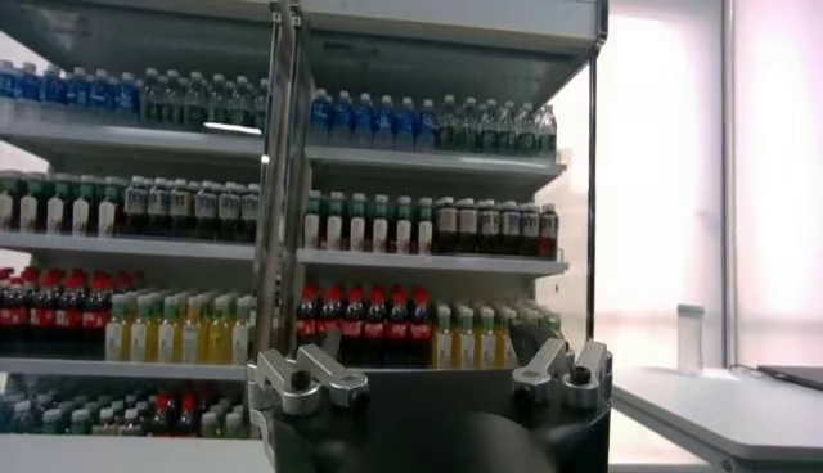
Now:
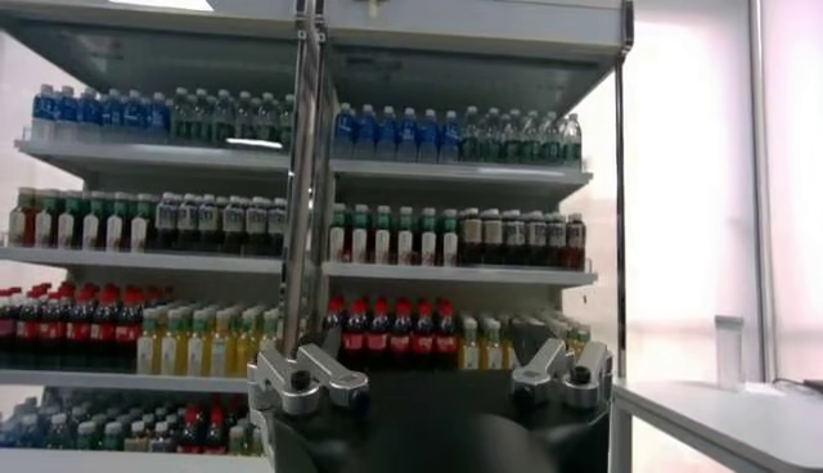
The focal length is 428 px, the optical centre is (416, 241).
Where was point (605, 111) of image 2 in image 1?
[579, 103]
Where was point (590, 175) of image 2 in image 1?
[564, 166]
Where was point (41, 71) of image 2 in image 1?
[0, 45]
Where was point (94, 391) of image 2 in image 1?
[60, 378]
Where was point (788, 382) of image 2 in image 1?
[744, 368]
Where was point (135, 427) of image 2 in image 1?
[104, 414]
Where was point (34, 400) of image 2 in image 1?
out of view
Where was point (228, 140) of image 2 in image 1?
[200, 124]
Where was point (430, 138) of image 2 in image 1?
[406, 126]
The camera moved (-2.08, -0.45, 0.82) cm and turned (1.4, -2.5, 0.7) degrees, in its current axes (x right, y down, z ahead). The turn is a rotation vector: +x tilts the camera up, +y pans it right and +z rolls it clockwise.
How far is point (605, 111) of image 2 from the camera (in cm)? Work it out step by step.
Match in image 1: (579, 103)
Lens distortion: small
Without the rotation = (579, 103) rotated by (-1.4, 2.5, -0.7) degrees = (598, 110)
Shift in x = 598 − 605 = -7 px, too small to triangulate
Depth by eye ≈ 185.3 cm
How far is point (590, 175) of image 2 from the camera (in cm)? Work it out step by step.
Match in image 1: (564, 166)
Lens distortion: small
Without the rotation = (564, 166) rotated by (-1.4, 2.5, -0.7) degrees = (584, 174)
Shift in x = 584 − 590 = -6 px, too small to triangulate
Depth by eye ≈ 142.0 cm
